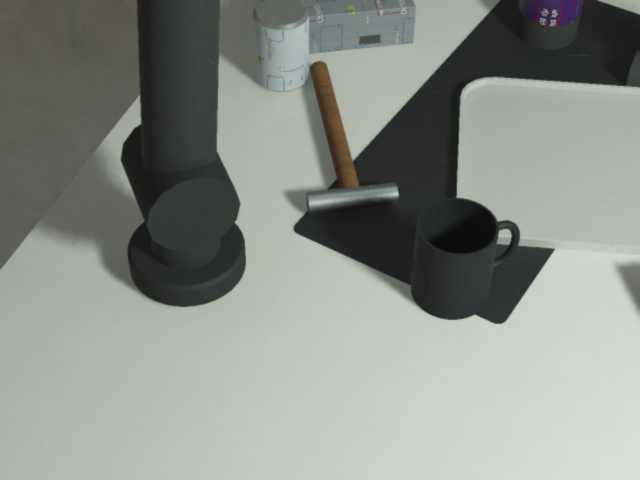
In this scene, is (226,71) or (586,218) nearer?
(586,218)

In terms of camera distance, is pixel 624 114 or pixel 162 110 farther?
pixel 624 114

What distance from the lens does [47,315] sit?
4.400 ft

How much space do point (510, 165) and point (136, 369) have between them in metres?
0.549

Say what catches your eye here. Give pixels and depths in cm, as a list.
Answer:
- hammer [342, 158]: 149.0 cm

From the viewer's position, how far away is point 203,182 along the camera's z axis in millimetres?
1237

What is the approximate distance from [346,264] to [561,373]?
0.280m

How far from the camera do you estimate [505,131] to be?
1.563 metres

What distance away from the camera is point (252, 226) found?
144.2cm

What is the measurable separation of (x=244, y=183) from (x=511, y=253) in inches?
13.90

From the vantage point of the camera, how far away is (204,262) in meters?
1.346

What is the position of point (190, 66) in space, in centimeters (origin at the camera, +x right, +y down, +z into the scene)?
(-12.5, -16.7, 115.0)

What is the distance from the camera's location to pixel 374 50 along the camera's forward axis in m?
1.691

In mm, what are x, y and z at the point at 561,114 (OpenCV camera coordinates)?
(322, -167, 1589)

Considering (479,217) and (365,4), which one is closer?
(479,217)

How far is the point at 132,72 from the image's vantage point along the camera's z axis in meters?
2.849

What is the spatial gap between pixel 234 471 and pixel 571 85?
74.7 centimetres

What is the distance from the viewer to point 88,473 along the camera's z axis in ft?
3.922
